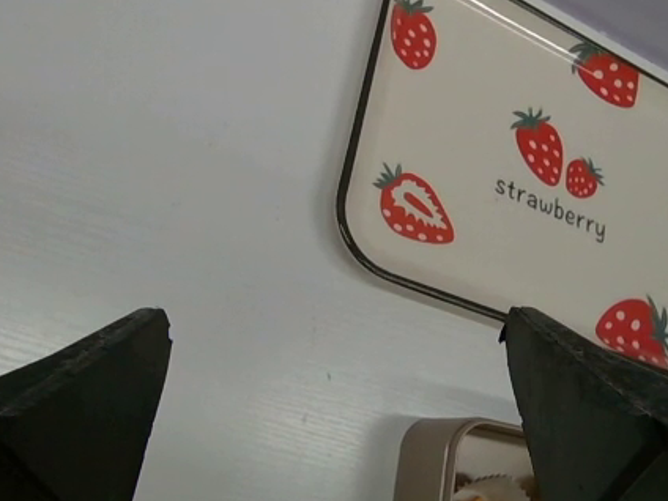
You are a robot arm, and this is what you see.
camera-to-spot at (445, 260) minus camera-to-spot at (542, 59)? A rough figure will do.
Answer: -84mm
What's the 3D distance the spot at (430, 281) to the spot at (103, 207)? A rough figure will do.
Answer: 207mm
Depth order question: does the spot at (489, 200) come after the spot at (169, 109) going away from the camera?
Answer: Yes
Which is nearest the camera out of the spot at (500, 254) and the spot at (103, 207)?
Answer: The spot at (103, 207)
